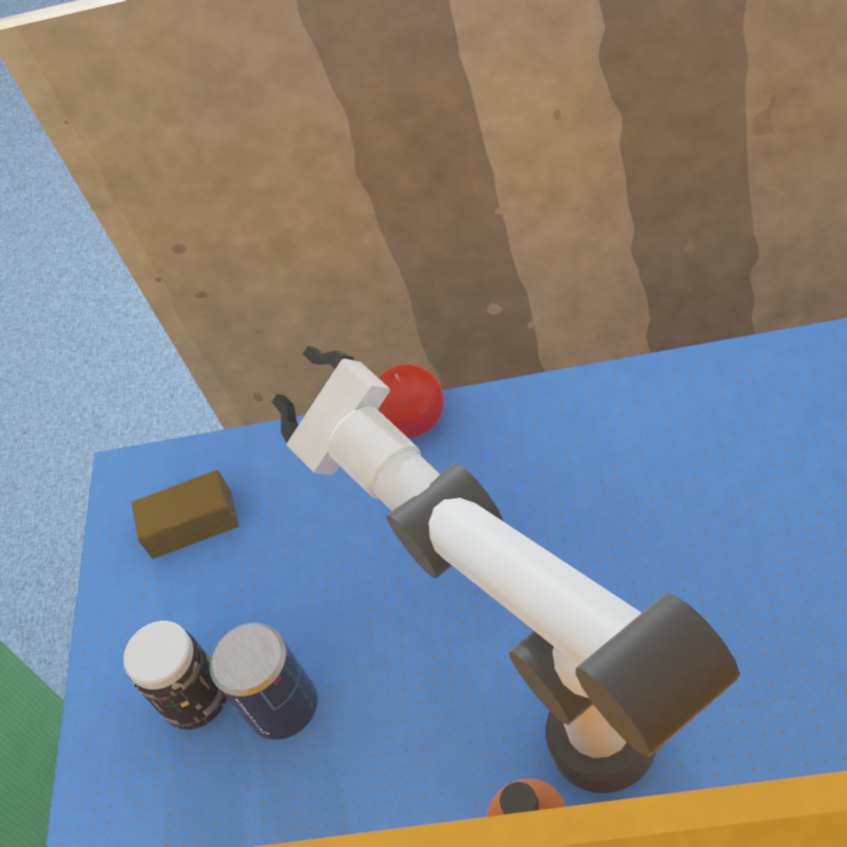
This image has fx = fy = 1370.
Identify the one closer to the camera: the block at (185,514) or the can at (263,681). The can
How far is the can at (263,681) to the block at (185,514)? 0.28 m
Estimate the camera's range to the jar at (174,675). 1.27 m
